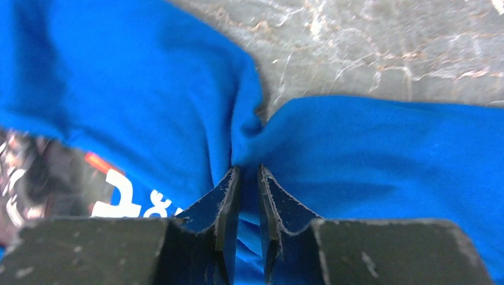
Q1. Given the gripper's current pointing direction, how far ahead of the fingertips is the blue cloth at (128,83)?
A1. 3.4 centimeters or so.

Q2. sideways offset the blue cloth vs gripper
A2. Maybe 6.6 centimeters left.

